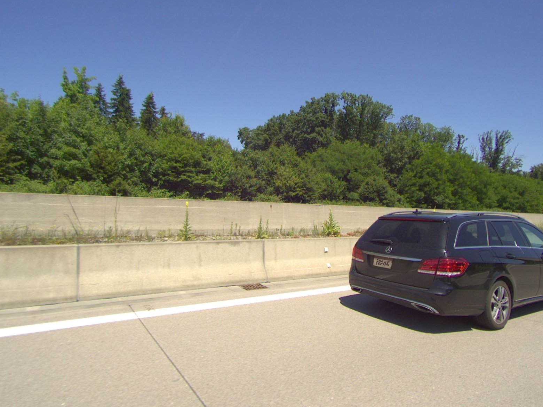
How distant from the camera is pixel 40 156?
89.6 feet

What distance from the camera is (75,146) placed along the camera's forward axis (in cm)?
2639

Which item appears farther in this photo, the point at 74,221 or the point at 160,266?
the point at 74,221

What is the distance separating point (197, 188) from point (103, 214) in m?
25.1

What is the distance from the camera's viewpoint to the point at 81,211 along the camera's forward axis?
736 centimetres

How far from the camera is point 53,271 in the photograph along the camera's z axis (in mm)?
5123

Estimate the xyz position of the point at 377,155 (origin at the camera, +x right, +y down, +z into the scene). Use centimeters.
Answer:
(1598, -703, 5288)

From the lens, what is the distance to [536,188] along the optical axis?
76412 millimetres

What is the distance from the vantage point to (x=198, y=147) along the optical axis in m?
33.8

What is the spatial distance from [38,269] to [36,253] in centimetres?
24

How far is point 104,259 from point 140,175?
1011 inches

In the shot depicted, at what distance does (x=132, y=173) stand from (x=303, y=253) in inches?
1143

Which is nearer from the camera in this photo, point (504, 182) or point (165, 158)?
point (165, 158)

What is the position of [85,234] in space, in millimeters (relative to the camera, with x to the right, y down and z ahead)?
(-4047, 656, 7217)

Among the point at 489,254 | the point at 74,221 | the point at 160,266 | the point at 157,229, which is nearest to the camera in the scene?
the point at 489,254

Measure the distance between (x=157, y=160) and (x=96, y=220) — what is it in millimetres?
24520

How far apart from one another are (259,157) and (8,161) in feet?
74.5

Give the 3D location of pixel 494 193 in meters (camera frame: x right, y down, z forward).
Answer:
(45.11, -1.84, 72.00)

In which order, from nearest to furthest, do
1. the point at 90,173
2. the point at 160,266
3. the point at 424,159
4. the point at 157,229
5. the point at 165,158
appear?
the point at 160,266, the point at 157,229, the point at 90,173, the point at 165,158, the point at 424,159

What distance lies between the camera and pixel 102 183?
84.2ft

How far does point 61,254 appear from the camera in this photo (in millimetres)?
5205

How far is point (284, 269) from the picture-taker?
316 cm

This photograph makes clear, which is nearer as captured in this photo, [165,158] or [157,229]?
[157,229]
